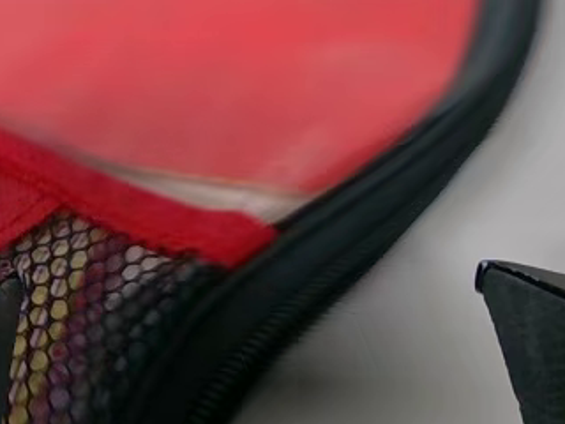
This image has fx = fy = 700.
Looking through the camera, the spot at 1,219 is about 14.7 centimeters away.
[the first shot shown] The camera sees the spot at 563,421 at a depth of 8.8 centimeters.
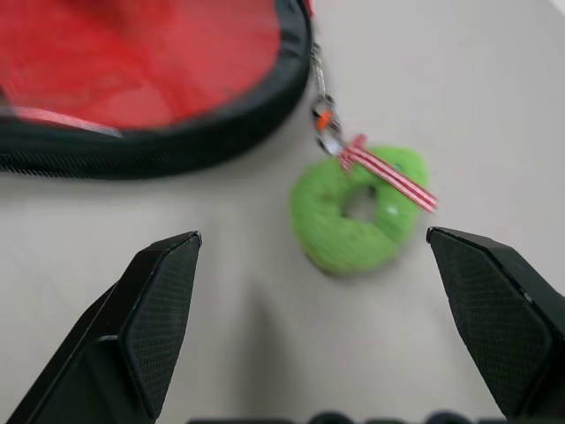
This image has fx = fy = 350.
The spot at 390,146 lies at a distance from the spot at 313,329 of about 10.0 centimeters.
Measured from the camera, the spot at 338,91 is 18.9 centimeters away.
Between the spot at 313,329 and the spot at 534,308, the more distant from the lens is the spot at 313,329.
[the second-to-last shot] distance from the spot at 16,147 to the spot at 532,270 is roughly 11.1 centimeters
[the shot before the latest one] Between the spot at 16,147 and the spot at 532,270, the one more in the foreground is the spot at 532,270.
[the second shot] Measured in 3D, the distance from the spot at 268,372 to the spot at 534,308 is 9.1 centimeters.
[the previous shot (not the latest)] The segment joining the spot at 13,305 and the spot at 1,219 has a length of 5.6 centimeters.
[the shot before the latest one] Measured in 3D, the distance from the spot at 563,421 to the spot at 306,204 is 6.9 centimeters.
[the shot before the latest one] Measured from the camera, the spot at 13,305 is 9.7 centimeters away.
